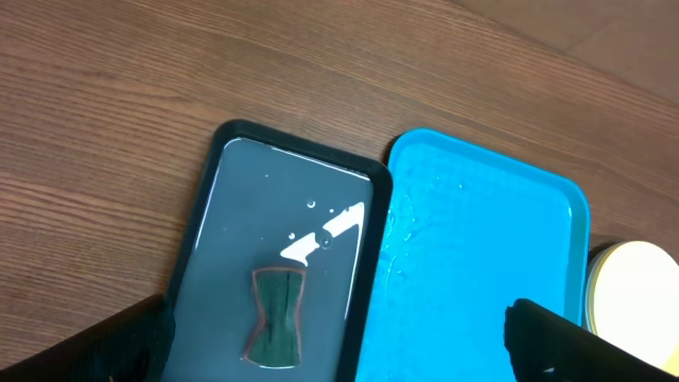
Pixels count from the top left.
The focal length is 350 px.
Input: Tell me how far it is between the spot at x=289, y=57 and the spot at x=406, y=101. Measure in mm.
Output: About 152 mm
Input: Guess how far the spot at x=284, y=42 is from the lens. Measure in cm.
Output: About 39.7 cm
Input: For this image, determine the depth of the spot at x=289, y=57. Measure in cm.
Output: About 39.6 cm
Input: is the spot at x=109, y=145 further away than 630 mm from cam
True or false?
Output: False
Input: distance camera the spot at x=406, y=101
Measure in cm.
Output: About 43.1 cm
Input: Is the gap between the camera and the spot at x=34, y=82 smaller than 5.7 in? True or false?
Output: False
